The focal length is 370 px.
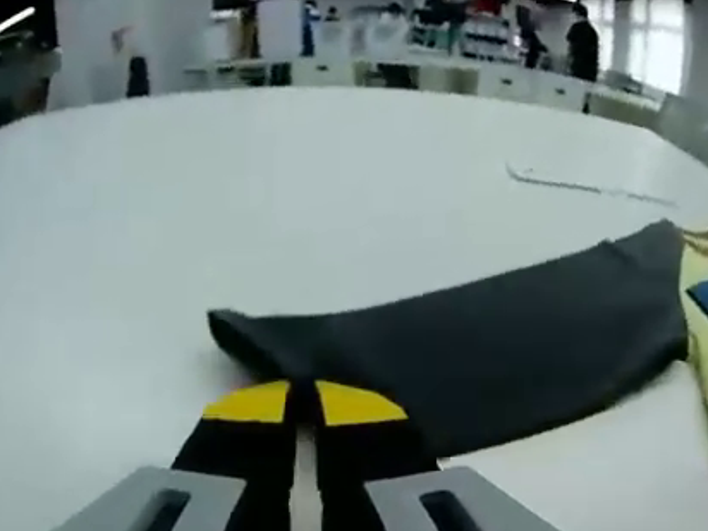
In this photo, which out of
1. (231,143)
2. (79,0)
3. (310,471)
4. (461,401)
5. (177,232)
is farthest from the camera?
(79,0)

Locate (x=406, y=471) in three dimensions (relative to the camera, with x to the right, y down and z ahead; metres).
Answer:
(0.012, 0.043, 0.067)

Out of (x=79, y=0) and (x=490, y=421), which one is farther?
(x=79, y=0)

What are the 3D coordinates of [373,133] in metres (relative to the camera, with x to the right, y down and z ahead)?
(0.033, -0.194, 0.515)

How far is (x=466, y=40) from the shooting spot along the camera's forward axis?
464.6cm

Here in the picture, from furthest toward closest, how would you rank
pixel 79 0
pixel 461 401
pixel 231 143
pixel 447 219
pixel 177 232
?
pixel 79 0 > pixel 231 143 > pixel 447 219 > pixel 177 232 > pixel 461 401

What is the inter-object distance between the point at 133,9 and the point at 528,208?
266.4 cm

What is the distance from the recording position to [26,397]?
5.08 inches

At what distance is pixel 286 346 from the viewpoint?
167 mm

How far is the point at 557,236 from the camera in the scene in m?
0.291

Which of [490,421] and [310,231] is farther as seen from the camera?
[310,231]

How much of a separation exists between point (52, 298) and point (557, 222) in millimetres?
432

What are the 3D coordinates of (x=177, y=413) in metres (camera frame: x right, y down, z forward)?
(-0.079, 0.072, 0.147)

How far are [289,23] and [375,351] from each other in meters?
2.318

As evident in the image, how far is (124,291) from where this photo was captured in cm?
21.1

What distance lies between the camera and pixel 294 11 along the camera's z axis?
1.839 meters

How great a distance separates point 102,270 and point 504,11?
21.257 ft

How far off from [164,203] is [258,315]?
0.192 meters

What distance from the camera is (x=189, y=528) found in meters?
0.046

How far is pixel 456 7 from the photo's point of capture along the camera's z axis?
4692 mm

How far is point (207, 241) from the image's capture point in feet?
0.873

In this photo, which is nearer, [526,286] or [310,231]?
[526,286]

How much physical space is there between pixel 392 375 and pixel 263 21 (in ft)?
7.728
